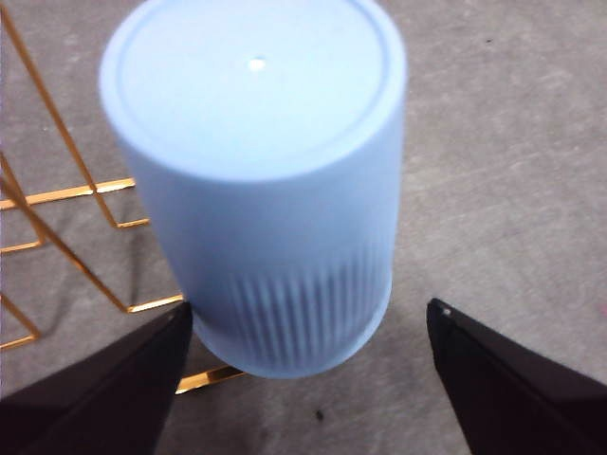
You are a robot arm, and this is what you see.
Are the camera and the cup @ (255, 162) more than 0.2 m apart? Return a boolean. False
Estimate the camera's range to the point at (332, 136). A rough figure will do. Estimated at 0.08 m.
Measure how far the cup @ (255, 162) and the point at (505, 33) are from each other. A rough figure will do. roughly 0.42 m
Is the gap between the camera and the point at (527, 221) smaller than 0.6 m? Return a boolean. True
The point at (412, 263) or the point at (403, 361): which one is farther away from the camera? The point at (412, 263), I'd say.
